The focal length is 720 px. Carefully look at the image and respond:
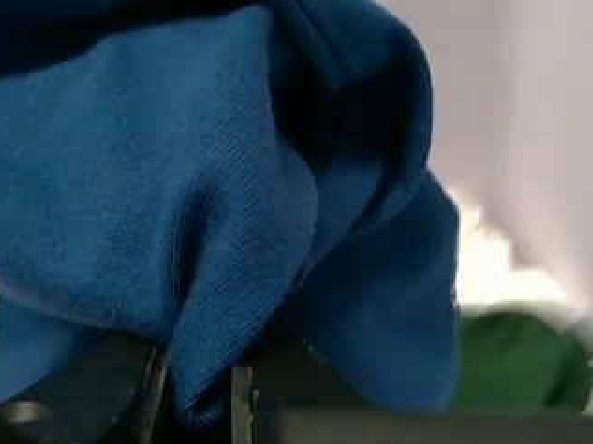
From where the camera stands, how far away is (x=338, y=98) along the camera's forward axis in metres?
0.128

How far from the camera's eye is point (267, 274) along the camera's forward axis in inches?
3.80

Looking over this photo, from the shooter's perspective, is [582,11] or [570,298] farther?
[570,298]

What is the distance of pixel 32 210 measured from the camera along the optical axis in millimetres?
105

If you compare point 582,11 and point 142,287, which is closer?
point 142,287

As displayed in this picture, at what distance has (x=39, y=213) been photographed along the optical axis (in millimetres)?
105

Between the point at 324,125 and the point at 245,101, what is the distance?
27mm

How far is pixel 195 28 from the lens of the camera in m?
0.115

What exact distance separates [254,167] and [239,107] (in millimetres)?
10

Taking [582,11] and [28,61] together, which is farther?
[582,11]

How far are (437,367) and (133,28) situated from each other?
9.9 centimetres

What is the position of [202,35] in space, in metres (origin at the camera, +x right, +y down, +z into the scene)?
(-0.015, -0.030, 0.114)

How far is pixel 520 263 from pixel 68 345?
0.552 meters

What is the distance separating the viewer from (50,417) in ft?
0.234

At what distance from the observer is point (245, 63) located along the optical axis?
0.109 meters

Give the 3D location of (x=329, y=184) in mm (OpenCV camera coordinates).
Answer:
(6, -7, 130)

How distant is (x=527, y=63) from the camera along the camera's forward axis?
496 mm
